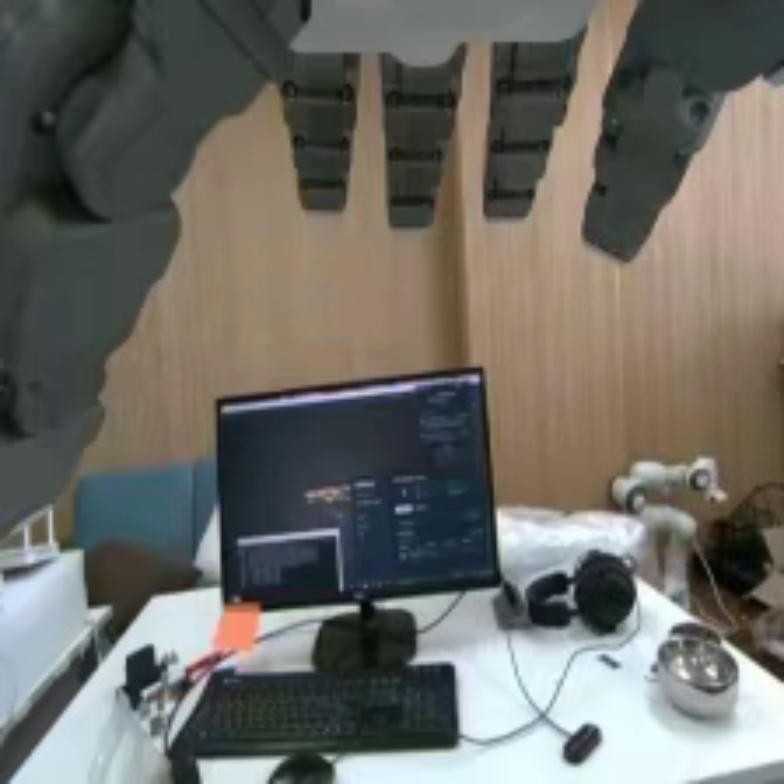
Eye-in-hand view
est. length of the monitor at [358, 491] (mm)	538
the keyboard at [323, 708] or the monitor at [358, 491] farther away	monitor
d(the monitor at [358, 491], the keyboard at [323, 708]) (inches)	11.7
